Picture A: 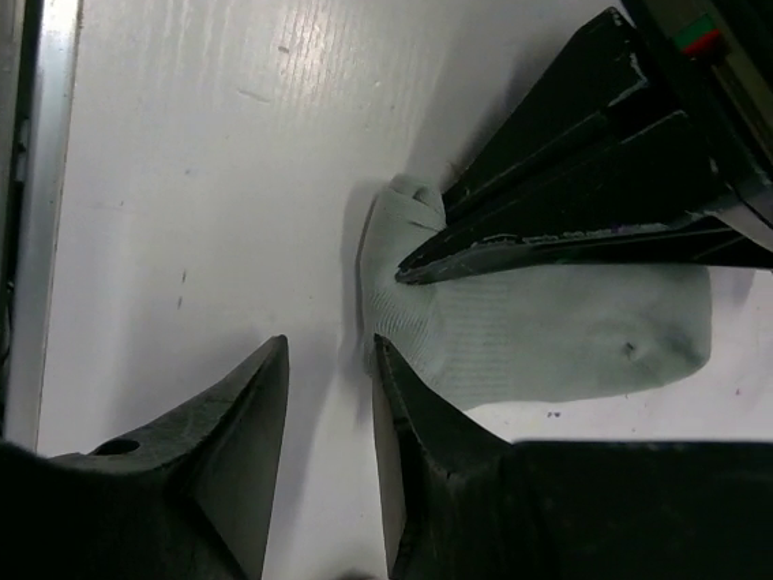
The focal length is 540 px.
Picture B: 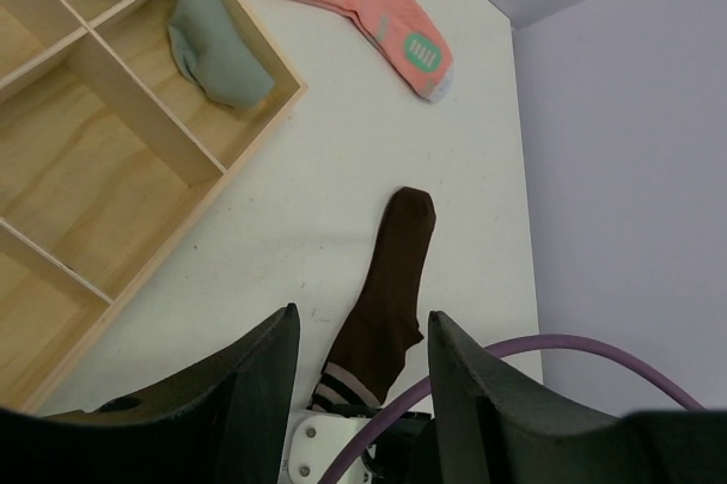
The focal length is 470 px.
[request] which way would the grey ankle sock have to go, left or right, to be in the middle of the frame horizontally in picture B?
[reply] Right.
